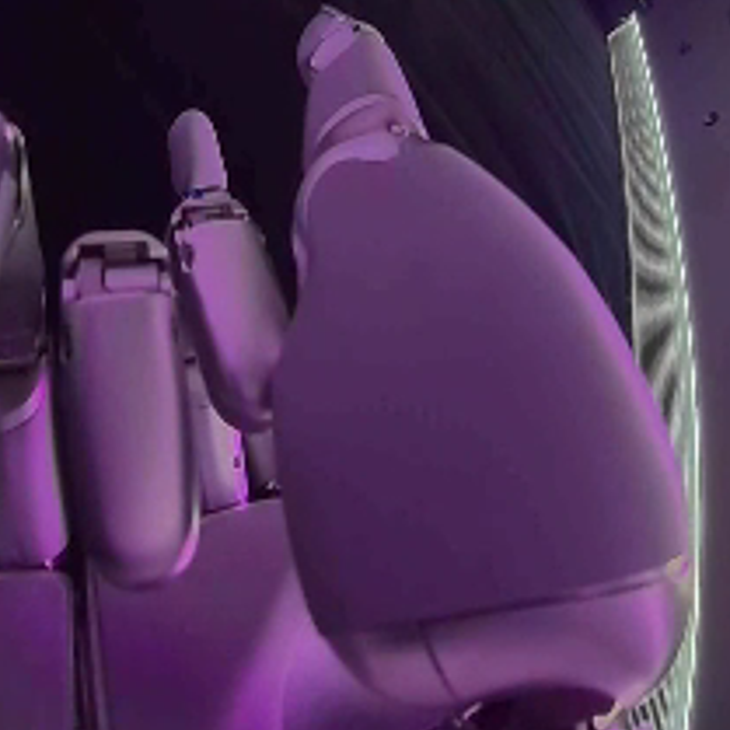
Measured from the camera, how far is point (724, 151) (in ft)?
4.91

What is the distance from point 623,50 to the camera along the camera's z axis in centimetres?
212.0

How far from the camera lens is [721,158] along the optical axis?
1503mm

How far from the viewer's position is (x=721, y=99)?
1.59 metres

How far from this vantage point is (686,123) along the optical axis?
1712mm

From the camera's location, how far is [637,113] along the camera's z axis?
193.9 cm
